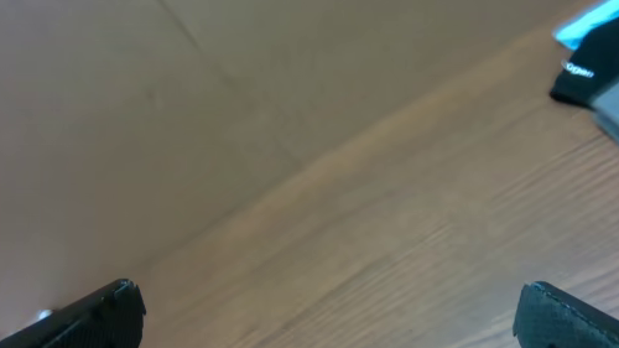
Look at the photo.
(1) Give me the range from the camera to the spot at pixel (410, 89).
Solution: It's about 60.9 cm away.
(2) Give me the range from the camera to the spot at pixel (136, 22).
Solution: It's about 51.2 cm away.
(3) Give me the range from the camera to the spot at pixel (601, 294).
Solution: It's about 29.1 cm away.
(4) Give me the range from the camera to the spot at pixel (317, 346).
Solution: It's about 41.2 cm away.
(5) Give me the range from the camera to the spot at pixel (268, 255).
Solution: It's about 56.0 cm away.
